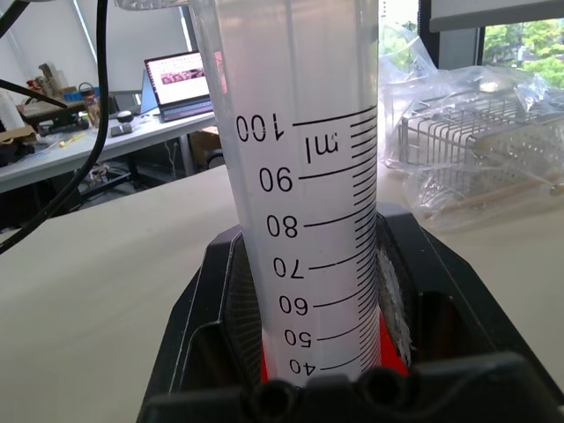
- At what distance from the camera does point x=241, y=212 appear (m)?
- Point x=241, y=212 sits about 0.076 m away.
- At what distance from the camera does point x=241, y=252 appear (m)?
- Point x=241, y=252 sits about 0.080 m away.
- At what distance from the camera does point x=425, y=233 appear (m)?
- Point x=425, y=233 sits about 0.072 m away.
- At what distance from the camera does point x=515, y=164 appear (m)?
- Point x=515, y=164 sits about 0.313 m away.
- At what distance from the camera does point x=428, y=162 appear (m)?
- Point x=428, y=162 sits about 0.371 m away.
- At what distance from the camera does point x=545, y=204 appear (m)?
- Point x=545, y=204 sits about 0.319 m away.
